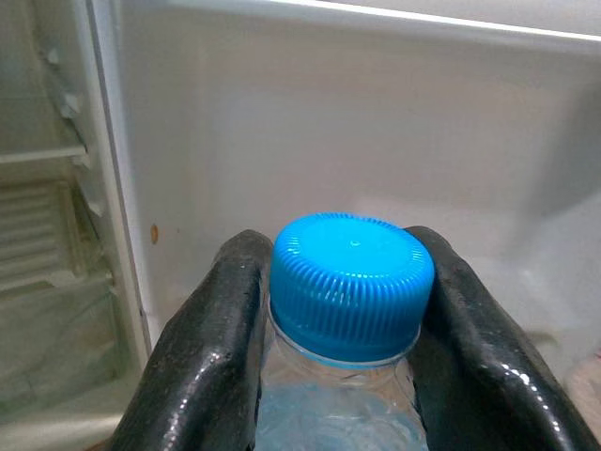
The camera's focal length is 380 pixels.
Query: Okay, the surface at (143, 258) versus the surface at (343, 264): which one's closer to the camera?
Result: The surface at (343, 264).
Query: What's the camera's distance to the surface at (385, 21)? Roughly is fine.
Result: 18 centimetres.
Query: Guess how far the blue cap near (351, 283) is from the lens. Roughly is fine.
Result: 6 centimetres.
